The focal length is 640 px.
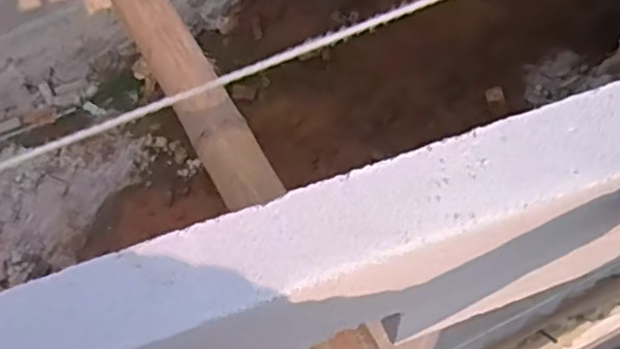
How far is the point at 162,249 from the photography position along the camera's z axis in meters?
0.432

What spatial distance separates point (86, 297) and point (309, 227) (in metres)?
0.152

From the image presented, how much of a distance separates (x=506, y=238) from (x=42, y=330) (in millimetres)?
318

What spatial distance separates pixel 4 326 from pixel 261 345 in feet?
0.564

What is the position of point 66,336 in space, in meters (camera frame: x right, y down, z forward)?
(-0.152, 0.101, 0.395)

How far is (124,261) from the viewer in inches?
16.74

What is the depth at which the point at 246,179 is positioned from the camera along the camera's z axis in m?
0.701

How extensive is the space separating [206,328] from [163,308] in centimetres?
3.0

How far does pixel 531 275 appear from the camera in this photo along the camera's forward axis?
560 mm

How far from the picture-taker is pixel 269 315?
0.423 metres

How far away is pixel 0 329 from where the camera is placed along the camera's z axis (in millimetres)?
401

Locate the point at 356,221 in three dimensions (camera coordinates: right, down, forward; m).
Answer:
(0.031, 0.032, 0.434)

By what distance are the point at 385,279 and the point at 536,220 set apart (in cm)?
11.4

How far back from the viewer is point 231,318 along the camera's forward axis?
0.406m

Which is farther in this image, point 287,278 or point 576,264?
point 576,264

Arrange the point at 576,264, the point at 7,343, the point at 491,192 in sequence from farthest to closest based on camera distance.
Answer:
the point at 576,264 > the point at 491,192 > the point at 7,343

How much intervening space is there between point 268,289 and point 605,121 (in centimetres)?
27.0

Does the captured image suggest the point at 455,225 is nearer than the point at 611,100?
Yes

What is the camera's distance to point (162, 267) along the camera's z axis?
0.423 m

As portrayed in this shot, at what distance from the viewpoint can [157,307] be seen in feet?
1.323

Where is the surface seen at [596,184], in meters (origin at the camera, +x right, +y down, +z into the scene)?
(0.197, 0.008, 0.447)

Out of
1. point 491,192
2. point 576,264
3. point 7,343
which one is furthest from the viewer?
point 576,264

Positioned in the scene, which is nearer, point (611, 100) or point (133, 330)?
point (133, 330)
